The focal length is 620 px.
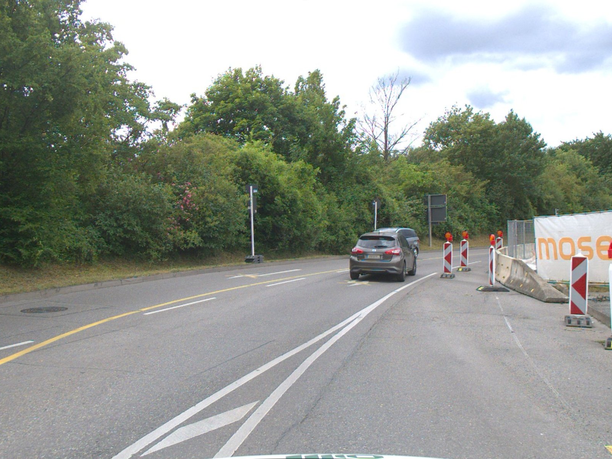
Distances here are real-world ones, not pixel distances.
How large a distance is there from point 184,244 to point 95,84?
8.13 meters

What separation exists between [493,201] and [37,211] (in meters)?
43.1

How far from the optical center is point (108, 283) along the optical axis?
16351 mm

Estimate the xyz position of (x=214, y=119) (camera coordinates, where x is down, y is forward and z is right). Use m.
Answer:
(-6.22, 36.63, -5.41)

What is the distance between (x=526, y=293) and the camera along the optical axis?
54.1ft

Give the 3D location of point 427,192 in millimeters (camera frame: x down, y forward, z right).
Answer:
(-2708, 47227, 9319)

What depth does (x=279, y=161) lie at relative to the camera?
110 feet

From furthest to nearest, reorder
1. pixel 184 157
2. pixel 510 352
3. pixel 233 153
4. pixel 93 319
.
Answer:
pixel 233 153, pixel 184 157, pixel 93 319, pixel 510 352

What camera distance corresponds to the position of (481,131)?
56.1 meters

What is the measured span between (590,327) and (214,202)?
15.9 m

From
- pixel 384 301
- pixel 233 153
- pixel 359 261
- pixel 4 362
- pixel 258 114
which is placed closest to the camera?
pixel 4 362

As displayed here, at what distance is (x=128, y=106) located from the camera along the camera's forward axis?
82.7ft

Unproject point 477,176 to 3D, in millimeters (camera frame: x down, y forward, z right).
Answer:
(-4590, 55607, 15383)

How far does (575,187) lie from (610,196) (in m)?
14.6

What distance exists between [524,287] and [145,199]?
39.1 ft

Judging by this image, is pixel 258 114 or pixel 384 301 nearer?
pixel 384 301

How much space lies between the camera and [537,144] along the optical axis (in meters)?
54.4

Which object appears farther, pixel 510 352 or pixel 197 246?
pixel 197 246

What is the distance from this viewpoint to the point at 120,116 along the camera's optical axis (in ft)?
80.0

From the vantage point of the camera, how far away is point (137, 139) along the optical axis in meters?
24.7

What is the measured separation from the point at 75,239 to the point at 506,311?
42.8 ft

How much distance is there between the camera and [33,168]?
54.9ft

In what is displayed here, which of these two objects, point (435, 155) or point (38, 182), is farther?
point (435, 155)
